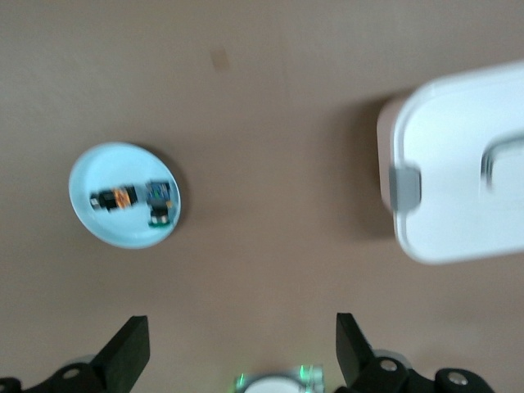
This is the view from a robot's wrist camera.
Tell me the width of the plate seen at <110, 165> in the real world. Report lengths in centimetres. 19.0 centimetres
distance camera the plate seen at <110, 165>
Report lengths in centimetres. 53.0 centimetres
